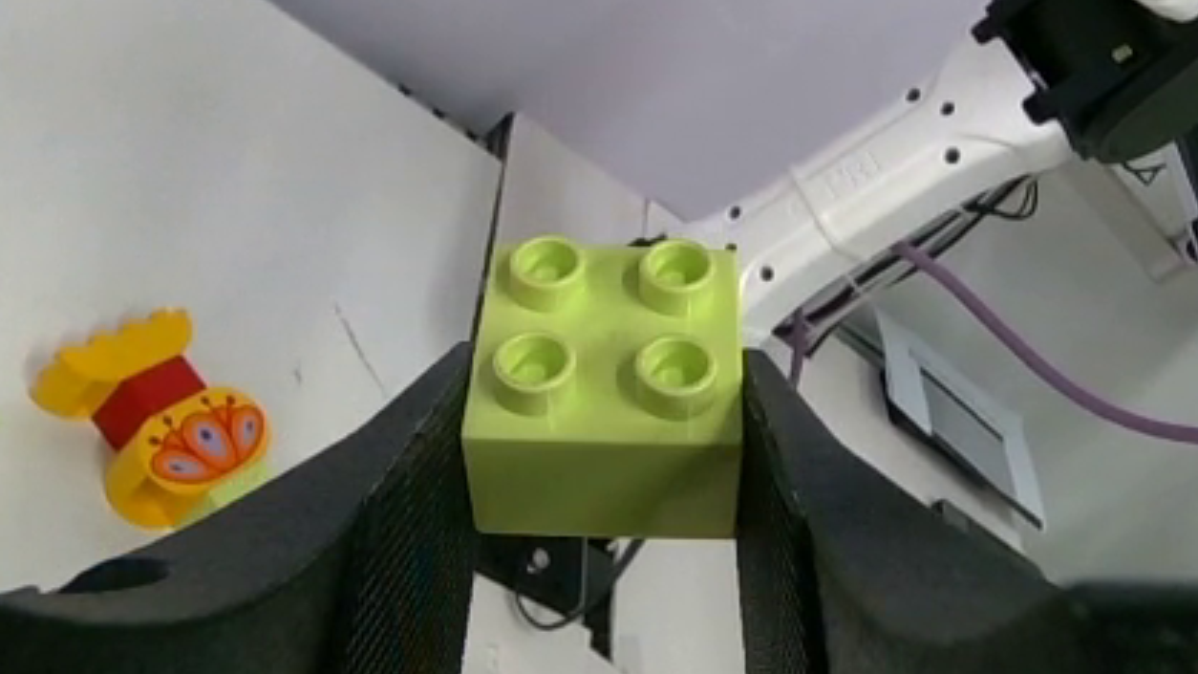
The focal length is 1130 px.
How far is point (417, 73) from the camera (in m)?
0.81
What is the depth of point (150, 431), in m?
0.46
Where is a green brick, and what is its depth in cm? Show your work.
Position in the image: (609, 368)
Endpoints: (599, 536), (605, 249)
Size in the image = √((605 - 599)² + (536 - 249)²) = 287 px
True size ≈ 3.7 cm
Distance from the camera = focal length × true size / size in the image = 1130 × 3.7 / 287 = 14.6 cm
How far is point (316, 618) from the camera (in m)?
0.08
